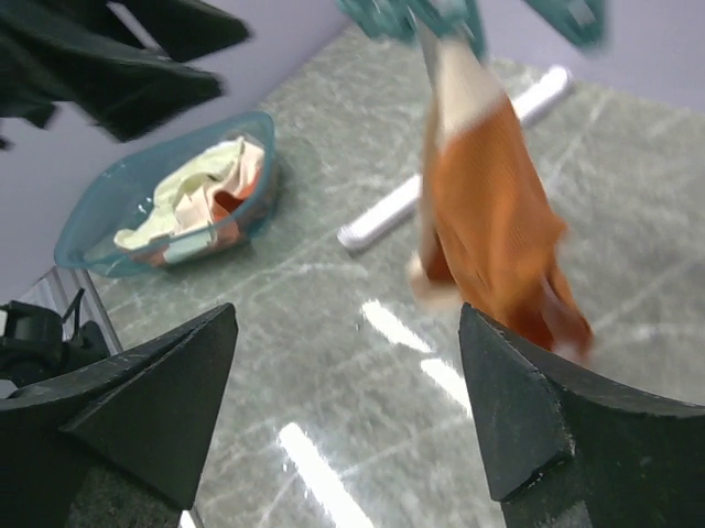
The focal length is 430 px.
- what is distance of point 524,43 to the camera
Measure in centimetres. Roughly is fine. Answer in JSON.
- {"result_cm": 62}
- Estimate the true distance between point 261,481 and point 603,222. Measure in centimetres. Roughly is fine. Answer in JSON.
- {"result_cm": 45}
- Calculate the distance from point 633,333 to point 524,43. Measure in centimetres. Roughly is fine. Answer in JSON.
- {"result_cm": 44}
